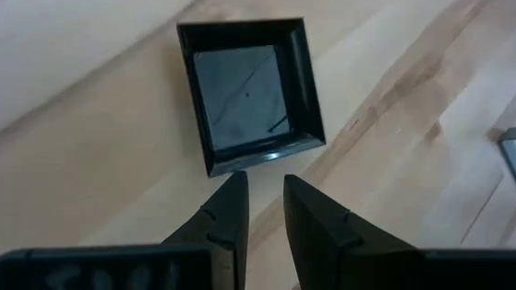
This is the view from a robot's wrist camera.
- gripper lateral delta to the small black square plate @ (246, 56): left: 0.008 m
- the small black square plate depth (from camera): 0.143 m
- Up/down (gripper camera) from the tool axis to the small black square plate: up
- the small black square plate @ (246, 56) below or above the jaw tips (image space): above
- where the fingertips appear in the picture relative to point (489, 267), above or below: above
